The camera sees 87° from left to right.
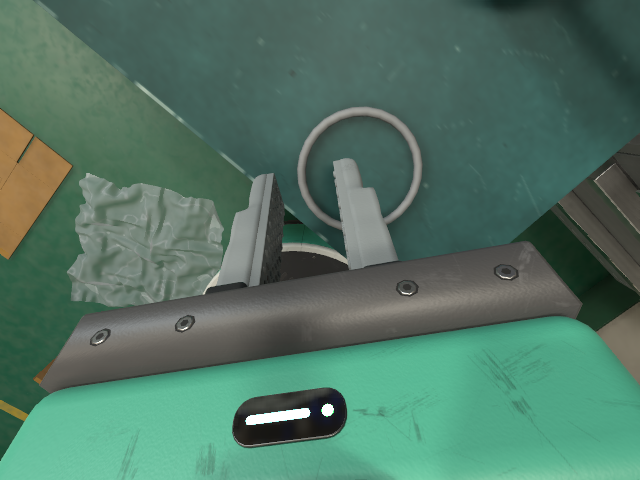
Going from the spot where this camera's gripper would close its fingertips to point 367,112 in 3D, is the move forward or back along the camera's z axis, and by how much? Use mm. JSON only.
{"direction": "forward", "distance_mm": 20}

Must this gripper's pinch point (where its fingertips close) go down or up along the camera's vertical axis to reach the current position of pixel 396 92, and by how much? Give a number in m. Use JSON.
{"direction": "up", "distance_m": 0.053}

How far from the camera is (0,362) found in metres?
1.341

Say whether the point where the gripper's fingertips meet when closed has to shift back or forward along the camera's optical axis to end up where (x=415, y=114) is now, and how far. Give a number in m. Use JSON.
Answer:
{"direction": "forward", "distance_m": 0.024}

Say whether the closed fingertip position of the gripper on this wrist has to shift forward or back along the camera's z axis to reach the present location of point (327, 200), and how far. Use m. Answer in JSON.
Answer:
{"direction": "forward", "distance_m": 0.043}

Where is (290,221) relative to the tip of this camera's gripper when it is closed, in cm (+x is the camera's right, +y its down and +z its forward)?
(-8.4, -2.9, 85.8)

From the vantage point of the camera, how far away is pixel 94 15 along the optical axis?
0.172 m

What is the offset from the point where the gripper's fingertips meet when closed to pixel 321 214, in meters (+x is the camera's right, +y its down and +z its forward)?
(0.007, 0.011, 0.041)

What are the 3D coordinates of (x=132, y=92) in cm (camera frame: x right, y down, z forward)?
(-54.2, -42.6, 97.1)

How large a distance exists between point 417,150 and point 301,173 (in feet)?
0.219

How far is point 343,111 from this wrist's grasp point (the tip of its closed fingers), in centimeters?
5.1

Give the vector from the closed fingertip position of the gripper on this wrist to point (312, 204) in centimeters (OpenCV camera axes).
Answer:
(0.1, 0.5, 3.9)

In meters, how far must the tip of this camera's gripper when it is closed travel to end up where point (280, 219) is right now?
0.023

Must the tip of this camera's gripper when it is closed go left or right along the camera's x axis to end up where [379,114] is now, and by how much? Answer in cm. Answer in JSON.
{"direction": "right", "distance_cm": 3.8}

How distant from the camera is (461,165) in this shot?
196mm

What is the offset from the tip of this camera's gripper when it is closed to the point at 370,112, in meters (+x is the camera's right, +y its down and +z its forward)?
(0.033, -0.042, 0.019)

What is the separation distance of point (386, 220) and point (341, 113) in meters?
0.067

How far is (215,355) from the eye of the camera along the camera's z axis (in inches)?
2.69

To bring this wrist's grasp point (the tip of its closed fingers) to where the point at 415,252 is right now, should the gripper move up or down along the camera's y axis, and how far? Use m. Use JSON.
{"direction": "down", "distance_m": 0.035}

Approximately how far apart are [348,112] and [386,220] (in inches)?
2.61
